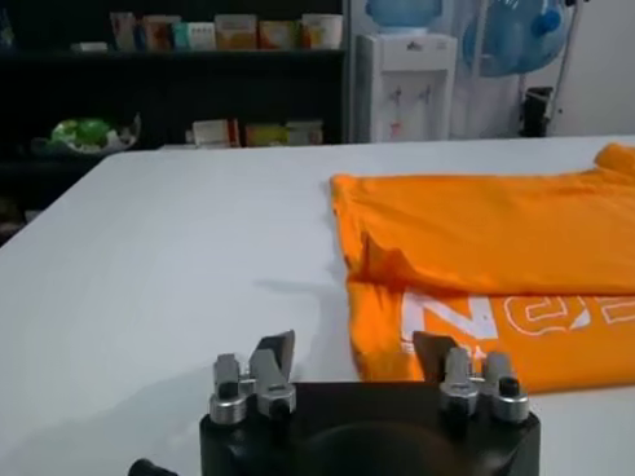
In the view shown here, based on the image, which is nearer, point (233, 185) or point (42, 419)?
point (42, 419)

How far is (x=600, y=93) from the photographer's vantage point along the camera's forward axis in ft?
6.25

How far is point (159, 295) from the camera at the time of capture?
1.003ft

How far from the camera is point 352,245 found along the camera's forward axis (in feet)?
1.15

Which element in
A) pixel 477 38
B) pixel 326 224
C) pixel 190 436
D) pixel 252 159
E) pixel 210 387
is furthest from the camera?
pixel 477 38

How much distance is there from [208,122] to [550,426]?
1711mm

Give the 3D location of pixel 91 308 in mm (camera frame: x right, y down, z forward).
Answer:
(-154, 48, 295)

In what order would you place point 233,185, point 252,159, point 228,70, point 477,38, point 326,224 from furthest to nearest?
1. point 228,70
2. point 477,38
3. point 252,159
4. point 233,185
5. point 326,224

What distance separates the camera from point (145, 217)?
0.42 m

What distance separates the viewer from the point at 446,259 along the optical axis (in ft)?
1.09

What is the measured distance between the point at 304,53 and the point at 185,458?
1.49 m

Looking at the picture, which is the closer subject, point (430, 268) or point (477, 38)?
point (430, 268)

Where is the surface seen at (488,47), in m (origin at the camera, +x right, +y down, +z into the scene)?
(0.603, -0.673, 1.473)

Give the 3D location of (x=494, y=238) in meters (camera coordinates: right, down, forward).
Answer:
(0.154, 0.000, 0.362)

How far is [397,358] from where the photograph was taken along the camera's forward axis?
237mm

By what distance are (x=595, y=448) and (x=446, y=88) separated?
1468 millimetres

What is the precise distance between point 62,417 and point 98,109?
1814 millimetres

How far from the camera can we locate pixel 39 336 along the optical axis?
271mm

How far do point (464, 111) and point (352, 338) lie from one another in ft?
6.22

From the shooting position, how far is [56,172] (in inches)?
61.58

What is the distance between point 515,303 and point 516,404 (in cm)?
15.0

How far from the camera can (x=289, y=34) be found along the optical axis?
160.4 centimetres

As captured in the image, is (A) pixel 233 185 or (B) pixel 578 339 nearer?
(B) pixel 578 339
